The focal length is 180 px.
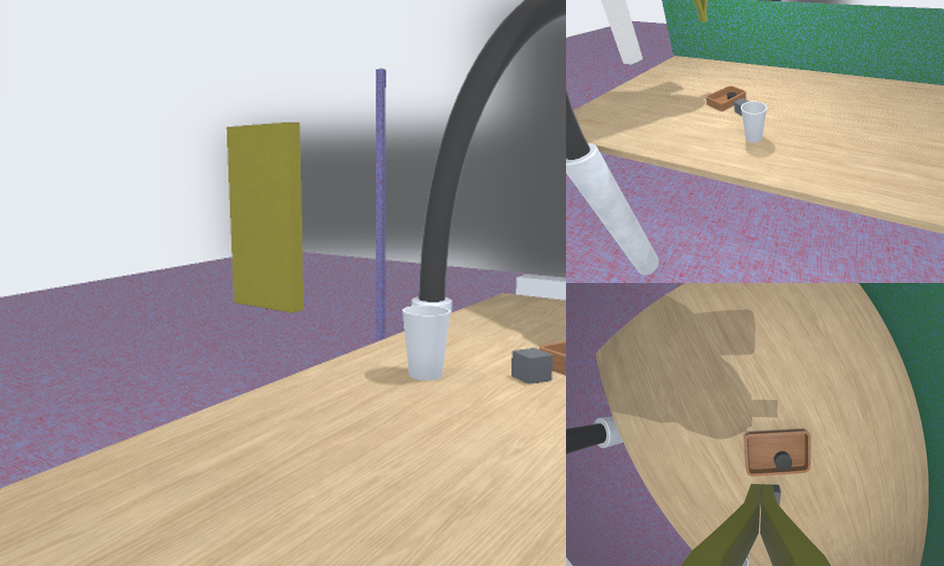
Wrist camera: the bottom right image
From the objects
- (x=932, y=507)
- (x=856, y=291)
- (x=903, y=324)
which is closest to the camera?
(x=903, y=324)

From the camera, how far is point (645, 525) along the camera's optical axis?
3.804ft

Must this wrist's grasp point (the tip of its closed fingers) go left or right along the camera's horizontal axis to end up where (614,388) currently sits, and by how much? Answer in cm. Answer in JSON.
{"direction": "left", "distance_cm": 40.1}

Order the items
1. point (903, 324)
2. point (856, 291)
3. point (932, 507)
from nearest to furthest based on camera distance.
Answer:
point (903, 324)
point (856, 291)
point (932, 507)

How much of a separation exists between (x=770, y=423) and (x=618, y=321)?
152.2cm

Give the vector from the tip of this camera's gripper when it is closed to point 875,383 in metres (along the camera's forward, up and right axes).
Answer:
(0.260, 0.156, 0.300)

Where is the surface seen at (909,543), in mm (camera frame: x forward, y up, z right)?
(434, -496, 638)

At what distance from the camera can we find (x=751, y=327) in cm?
37.4

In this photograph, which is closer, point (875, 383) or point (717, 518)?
point (875, 383)

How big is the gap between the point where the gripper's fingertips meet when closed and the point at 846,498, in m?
0.406

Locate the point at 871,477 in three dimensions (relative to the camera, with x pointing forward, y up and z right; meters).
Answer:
(0.405, -0.143, 0.316)

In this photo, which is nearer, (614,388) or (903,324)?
(903,324)

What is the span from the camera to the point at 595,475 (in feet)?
3.709

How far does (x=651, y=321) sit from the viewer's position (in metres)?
0.374

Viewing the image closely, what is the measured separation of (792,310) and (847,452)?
36.8 centimetres

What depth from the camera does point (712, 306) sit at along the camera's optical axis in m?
0.369

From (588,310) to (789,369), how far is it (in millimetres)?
2077

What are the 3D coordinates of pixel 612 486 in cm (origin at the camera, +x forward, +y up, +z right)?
(113.2, -52.9, -121.5)

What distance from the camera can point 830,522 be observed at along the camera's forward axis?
0.421 metres

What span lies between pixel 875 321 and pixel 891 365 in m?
0.129

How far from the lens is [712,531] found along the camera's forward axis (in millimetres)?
430

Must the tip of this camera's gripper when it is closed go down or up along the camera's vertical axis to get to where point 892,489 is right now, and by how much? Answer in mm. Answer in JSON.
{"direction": "down", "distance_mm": 142}

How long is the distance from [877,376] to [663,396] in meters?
0.533

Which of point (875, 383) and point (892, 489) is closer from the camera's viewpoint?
point (875, 383)

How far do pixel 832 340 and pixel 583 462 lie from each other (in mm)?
2021

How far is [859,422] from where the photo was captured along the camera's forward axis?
39.1 cm

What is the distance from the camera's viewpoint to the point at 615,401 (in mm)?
399
